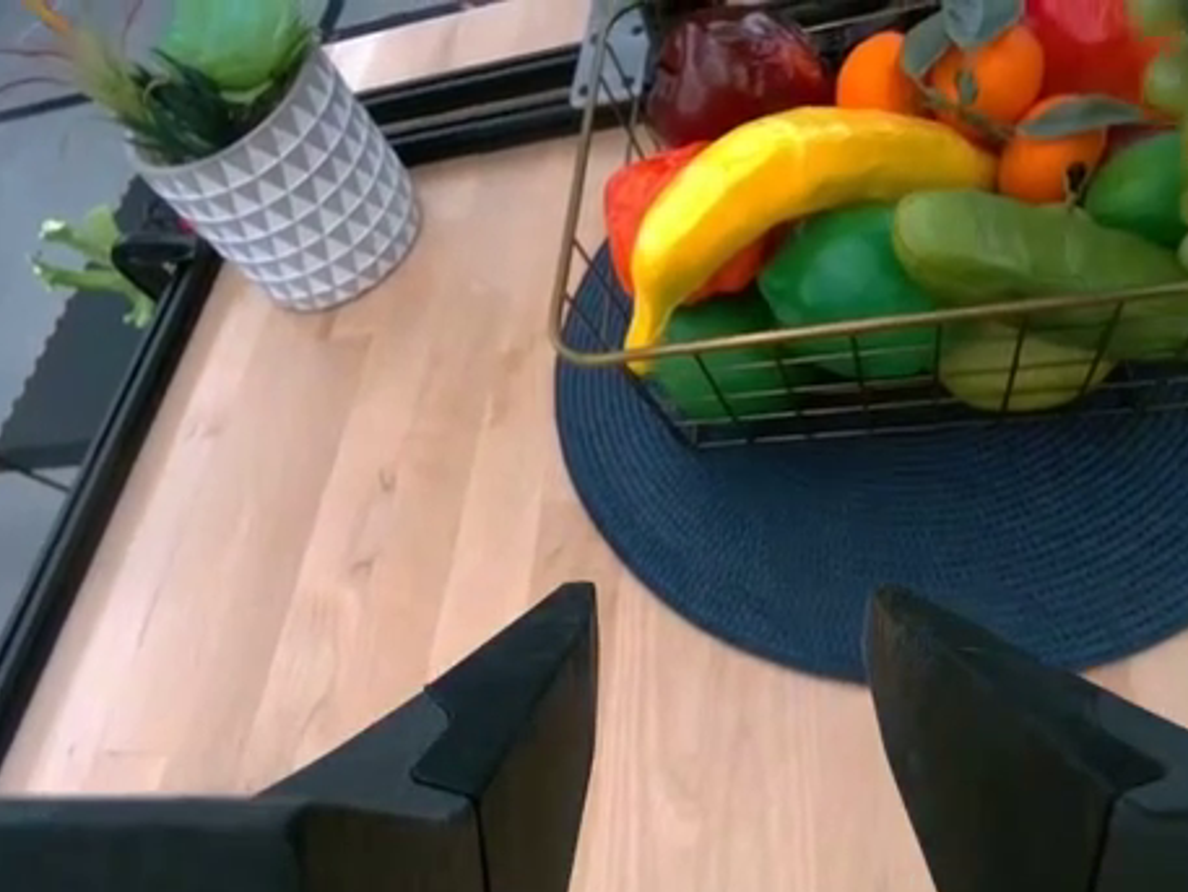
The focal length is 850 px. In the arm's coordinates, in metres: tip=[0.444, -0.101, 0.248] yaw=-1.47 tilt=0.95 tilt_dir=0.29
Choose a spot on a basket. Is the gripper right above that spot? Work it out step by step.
Basket: at (791, 386)
Where the gripper would land: (848, 880)
Gap right in the image ≈ 0.002 m
Gap up in the image ≈ 0.177 m
Image right, in the arm's axes = (cos(yaw), sin(yaw)) = (cos(-1.47), sin(-1.47)) = (0.101, -0.995)
Image up, in the arm's axes = (-sin(yaw), cos(yaw)) = (0.995, 0.101)
Move = gap right * image right + gap up * image up = 0.002 * (0.101, -0.995) + 0.177 * (0.995, 0.101) = (0.176, 0.016) m
New position = tip + move = (0.444, -0.101) + (0.176, 0.016) = (0.620, -0.085) m
Length of the move = sqrt(0.176^2 + 0.016^2) = 0.177 m
Lined up (within 0.02 m)? 0.177 >= 0.02, so no
